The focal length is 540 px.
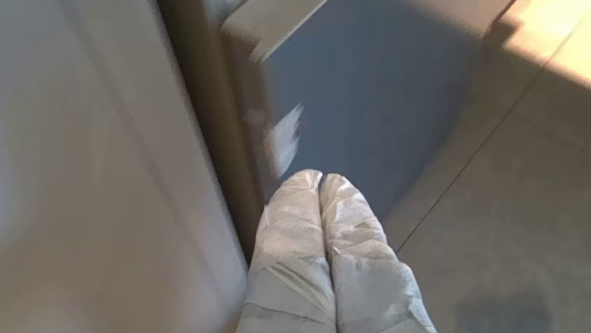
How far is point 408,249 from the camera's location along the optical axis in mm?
1219

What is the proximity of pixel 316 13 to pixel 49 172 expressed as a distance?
0.879 feet

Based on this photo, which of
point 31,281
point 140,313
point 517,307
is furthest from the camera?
point 517,307

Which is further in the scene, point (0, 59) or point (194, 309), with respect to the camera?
point (194, 309)

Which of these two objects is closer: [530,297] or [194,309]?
[194,309]

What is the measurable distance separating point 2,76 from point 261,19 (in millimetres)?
219

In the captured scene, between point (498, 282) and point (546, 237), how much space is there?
0.16m

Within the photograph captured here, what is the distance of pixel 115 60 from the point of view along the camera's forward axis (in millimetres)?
423

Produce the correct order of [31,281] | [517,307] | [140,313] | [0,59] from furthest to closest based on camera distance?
[517,307] > [140,313] > [31,281] > [0,59]

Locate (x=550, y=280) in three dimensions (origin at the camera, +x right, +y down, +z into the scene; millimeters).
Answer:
(552, 249, 1171)

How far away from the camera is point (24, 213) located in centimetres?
42.3

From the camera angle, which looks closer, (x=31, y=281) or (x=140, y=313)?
(x=31, y=281)

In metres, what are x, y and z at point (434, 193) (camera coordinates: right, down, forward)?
(0.326, 0.067, 1.285)

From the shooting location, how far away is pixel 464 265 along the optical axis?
1195 millimetres

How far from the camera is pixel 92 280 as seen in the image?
21.86 inches

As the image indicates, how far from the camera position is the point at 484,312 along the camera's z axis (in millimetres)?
1140

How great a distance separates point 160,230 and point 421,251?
2.461ft

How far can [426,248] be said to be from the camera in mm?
1219

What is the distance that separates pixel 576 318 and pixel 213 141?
917 mm

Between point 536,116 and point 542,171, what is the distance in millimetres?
158

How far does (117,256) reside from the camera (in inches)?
22.44

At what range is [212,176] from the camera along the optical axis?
66.0 centimetres

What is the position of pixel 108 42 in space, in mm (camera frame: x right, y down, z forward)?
(-140, -92, 406)
